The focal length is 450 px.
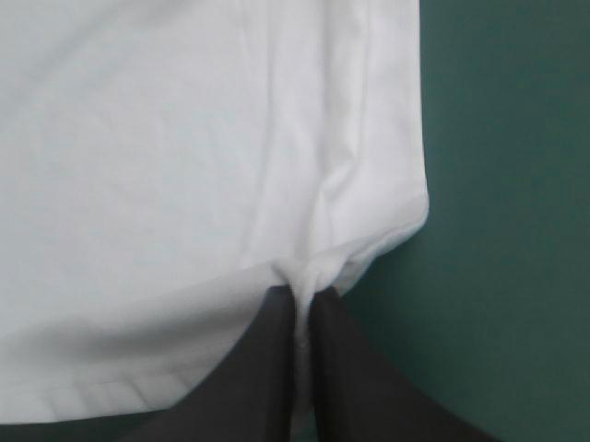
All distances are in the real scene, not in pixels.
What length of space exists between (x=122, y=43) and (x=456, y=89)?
0.21m

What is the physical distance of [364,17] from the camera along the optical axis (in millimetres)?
271

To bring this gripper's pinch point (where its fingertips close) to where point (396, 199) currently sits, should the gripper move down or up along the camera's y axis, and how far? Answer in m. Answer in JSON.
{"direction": "up", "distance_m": 0.032}

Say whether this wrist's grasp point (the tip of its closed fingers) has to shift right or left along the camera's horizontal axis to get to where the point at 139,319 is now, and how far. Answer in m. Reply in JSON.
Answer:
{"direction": "left", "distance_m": 0.087}

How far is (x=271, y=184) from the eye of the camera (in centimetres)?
26.5

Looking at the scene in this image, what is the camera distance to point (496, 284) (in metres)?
0.24

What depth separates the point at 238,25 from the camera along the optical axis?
285 millimetres

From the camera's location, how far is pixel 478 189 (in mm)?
250

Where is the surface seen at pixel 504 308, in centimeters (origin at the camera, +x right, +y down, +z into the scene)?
(10.9, 5.7, 23.8)

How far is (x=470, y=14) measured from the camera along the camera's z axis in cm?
26.7

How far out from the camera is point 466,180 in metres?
0.25

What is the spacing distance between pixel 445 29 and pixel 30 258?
0.28m

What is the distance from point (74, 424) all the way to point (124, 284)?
79mm

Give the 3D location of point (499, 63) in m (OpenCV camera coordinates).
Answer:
(0.116, -0.077, 0.260)

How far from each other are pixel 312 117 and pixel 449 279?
119 millimetres

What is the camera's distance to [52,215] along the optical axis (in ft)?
0.93

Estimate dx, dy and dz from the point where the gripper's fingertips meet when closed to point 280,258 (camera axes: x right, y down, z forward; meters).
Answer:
(-0.009, 0.000, 0.126)

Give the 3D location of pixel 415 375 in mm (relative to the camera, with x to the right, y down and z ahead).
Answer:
(63, 91, 238)

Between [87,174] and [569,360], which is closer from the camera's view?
[569,360]

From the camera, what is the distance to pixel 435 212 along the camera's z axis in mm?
252

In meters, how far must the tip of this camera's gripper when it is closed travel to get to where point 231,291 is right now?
0.13

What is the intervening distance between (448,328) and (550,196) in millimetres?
88

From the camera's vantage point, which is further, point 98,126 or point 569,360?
point 98,126

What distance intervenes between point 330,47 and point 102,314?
203 millimetres
